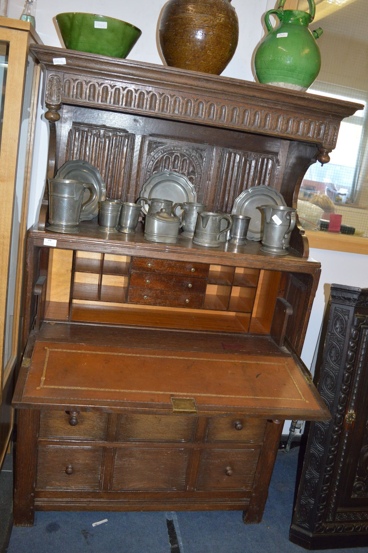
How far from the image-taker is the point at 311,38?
174cm

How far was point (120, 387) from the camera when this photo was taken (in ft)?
5.03

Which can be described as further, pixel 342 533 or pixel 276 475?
pixel 276 475

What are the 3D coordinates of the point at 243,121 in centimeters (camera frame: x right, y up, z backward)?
(23, 60, -171)

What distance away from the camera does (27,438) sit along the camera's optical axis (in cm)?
168

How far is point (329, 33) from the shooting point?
2.17m

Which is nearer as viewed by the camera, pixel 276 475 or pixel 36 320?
pixel 36 320

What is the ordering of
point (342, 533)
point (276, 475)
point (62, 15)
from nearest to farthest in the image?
point (62, 15) < point (342, 533) < point (276, 475)

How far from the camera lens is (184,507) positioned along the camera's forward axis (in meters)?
1.89

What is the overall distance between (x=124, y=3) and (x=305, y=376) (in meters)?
1.77

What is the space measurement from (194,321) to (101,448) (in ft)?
2.25

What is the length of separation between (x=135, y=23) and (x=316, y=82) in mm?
915

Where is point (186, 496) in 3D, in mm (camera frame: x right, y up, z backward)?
(10, -922, -1874)

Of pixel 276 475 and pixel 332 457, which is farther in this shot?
pixel 276 475

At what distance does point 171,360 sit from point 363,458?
92 cm

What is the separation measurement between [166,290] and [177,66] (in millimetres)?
894

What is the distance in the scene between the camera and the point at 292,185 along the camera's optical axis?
1984 millimetres

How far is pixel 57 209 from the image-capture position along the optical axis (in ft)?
5.47

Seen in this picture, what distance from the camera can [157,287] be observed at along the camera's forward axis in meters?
1.91

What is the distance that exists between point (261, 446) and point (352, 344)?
1.86 ft

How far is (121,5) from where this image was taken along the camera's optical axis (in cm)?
195

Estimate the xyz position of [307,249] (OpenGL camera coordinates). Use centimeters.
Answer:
(52, 11, -186)

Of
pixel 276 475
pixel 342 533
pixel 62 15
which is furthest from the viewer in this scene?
pixel 276 475
